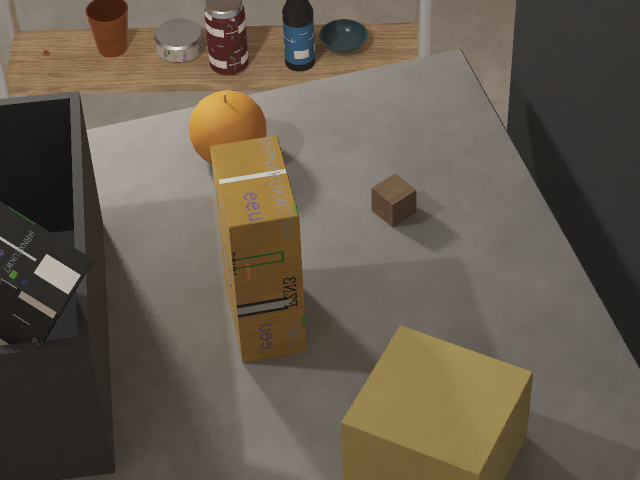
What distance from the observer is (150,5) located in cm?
330.8

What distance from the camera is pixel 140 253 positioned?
5.126ft

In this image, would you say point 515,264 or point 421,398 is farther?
point 515,264

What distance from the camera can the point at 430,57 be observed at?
174.9 cm

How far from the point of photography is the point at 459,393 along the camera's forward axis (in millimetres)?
1323

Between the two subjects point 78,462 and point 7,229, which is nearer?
point 7,229

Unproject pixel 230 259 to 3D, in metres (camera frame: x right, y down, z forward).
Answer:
(-0.076, 0.017, 1.386)

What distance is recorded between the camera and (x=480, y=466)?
4.177 feet

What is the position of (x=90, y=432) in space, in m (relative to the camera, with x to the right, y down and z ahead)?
(-0.188, 0.158, 1.342)

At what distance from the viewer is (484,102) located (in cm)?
169.7

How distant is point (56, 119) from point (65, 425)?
30.1cm

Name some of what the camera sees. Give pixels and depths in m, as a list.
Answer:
- block [393,200]: 1.558 m

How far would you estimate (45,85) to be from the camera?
2.760 m

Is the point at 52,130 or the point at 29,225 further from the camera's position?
the point at 52,130

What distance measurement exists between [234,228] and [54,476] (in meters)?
0.262

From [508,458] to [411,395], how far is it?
10.4 centimetres

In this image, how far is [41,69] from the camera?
2789mm

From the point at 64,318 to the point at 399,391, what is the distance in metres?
0.352
